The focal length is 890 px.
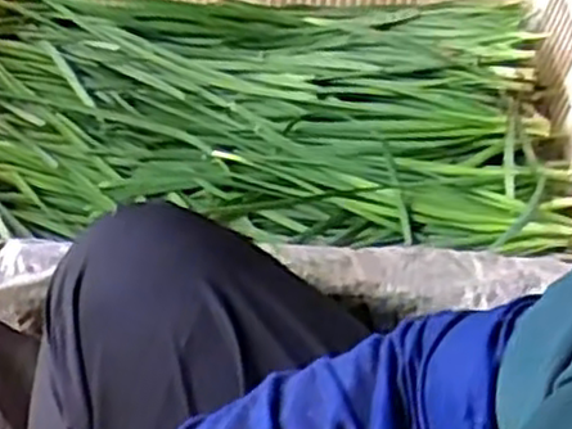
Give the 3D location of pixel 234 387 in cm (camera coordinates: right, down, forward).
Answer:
(-2.8, 9.2, 47.6)

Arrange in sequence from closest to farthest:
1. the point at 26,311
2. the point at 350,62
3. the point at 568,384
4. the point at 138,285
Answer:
1. the point at 568,384
2. the point at 138,285
3. the point at 26,311
4. the point at 350,62

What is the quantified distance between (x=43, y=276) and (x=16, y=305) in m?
0.027

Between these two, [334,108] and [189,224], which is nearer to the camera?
[189,224]

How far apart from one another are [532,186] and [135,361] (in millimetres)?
464

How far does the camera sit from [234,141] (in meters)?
0.854

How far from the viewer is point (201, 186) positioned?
0.830 metres

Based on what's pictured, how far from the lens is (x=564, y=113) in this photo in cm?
89.6

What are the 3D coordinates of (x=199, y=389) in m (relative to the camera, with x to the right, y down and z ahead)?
(-0.047, 0.094, 0.476)

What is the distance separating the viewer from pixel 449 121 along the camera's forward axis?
85.6 centimetres

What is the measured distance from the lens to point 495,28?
930mm

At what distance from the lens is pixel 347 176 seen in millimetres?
831

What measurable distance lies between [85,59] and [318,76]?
23.6cm

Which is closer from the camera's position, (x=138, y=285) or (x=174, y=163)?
(x=138, y=285)

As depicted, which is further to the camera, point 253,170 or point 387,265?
point 253,170

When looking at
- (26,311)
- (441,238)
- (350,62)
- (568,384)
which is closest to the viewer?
(568,384)

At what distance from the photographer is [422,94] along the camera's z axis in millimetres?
865

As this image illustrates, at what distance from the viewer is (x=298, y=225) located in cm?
82.7

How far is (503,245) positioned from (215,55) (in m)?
0.355

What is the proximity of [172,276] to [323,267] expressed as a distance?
14.7 centimetres

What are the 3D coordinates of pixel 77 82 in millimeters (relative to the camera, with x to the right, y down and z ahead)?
(-208, -132, 870)

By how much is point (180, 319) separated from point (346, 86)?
0.458 metres

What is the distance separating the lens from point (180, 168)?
0.834 metres
